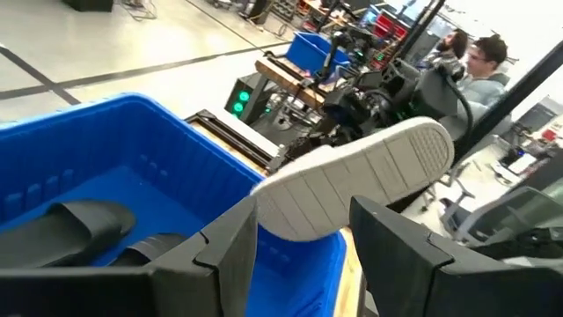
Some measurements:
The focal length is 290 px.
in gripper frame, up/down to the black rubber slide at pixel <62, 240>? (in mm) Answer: 189 down
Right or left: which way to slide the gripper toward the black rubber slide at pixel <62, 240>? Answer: left
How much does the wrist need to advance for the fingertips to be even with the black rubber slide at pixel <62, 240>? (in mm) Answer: 241
